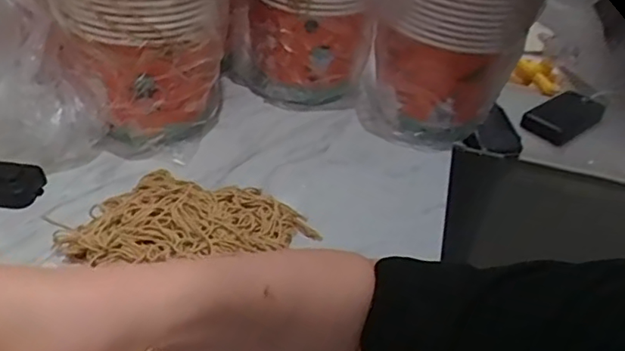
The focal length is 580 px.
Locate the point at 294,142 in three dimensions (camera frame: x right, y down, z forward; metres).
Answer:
(-0.021, -0.040, 0.694)

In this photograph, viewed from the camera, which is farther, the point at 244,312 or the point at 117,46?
the point at 117,46

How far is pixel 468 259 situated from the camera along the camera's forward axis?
898mm

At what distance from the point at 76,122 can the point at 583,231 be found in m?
0.721

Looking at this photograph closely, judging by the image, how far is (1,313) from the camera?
210 mm

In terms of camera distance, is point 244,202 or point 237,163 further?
point 237,163

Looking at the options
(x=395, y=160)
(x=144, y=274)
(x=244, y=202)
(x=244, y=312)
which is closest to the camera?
(x=144, y=274)

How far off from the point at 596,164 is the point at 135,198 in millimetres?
673

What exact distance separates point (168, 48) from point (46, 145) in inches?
6.23

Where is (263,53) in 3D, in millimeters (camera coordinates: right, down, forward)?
(-61, -153, 720)

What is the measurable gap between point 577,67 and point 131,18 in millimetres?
830

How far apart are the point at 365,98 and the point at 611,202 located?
408 mm

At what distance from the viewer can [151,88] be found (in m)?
0.610

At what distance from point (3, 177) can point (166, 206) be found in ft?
0.613

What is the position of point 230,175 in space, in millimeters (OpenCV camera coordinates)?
(-91, 0, 640)

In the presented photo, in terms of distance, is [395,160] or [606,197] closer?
[395,160]

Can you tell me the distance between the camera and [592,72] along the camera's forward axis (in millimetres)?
1144

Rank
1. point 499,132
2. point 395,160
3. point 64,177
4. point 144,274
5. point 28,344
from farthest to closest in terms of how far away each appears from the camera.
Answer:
1. point 499,132
2. point 395,160
3. point 64,177
4. point 144,274
5. point 28,344

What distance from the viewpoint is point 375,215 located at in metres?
0.609

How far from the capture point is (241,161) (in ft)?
2.163

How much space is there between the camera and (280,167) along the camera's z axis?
655 millimetres

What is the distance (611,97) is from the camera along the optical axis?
0.951m

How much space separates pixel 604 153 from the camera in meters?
0.867
